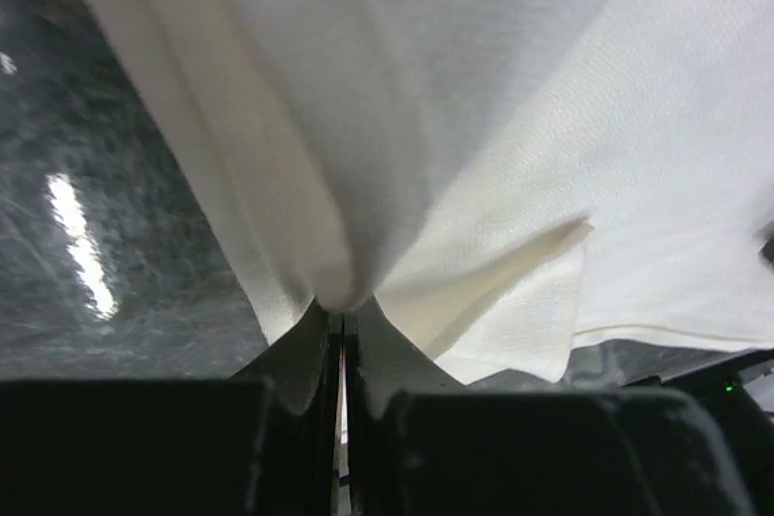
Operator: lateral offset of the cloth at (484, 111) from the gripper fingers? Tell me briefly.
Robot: About 3.1 centimeters to the right.
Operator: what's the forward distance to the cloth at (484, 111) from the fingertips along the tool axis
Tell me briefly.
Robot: 1.2 centimeters forward.
